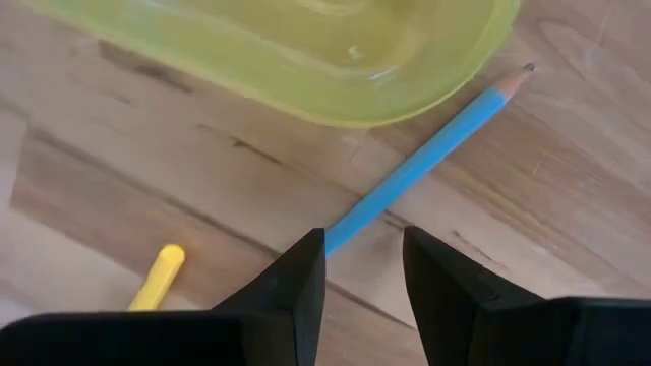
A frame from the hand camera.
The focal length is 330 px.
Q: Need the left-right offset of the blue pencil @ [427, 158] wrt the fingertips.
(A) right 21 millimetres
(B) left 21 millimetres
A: A
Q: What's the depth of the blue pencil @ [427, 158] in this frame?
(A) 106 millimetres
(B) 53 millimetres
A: A
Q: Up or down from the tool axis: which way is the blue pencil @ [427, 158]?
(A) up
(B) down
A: A
